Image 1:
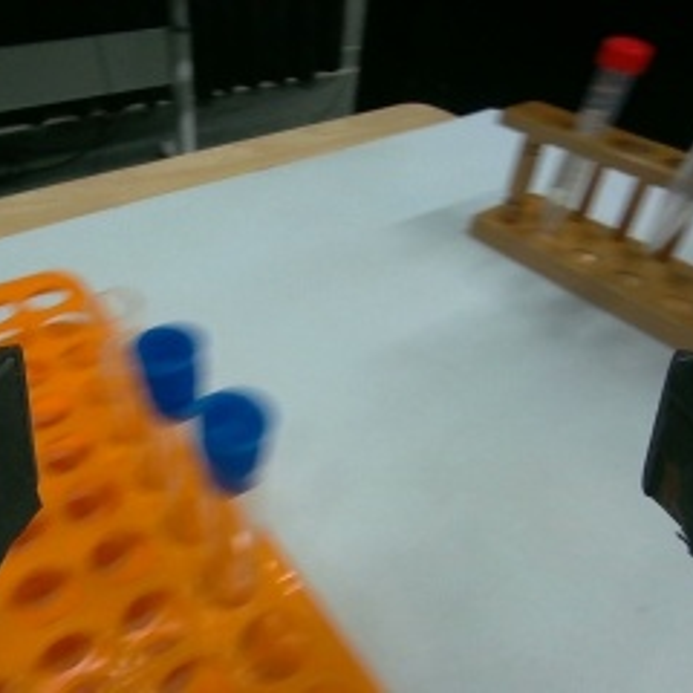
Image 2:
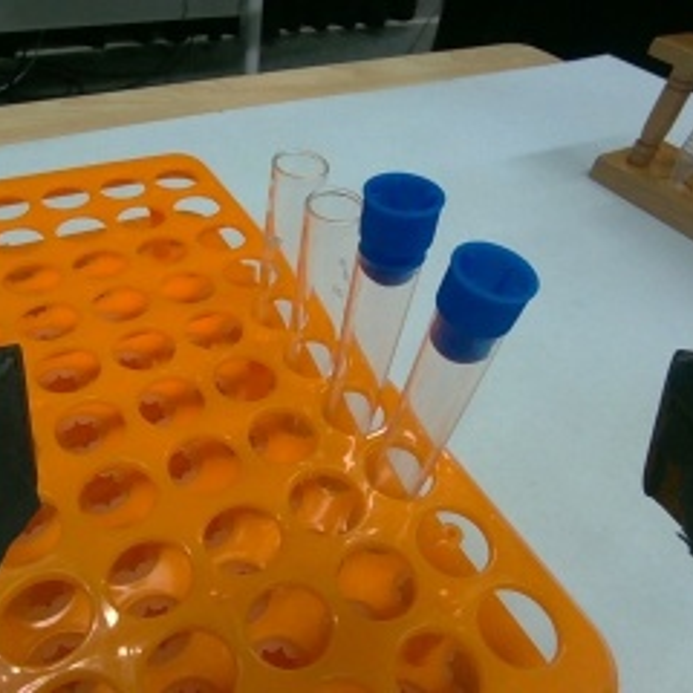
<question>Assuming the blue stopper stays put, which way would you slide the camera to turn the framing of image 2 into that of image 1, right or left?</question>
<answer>right</answer>
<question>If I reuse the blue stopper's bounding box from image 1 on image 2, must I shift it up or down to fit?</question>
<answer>up</answer>
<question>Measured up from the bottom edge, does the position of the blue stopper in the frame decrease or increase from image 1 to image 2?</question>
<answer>increase</answer>
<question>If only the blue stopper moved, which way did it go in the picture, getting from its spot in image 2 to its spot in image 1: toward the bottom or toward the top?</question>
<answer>toward the bottom</answer>
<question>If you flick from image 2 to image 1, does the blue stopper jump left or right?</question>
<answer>left</answer>
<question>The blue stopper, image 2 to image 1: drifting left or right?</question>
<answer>left</answer>
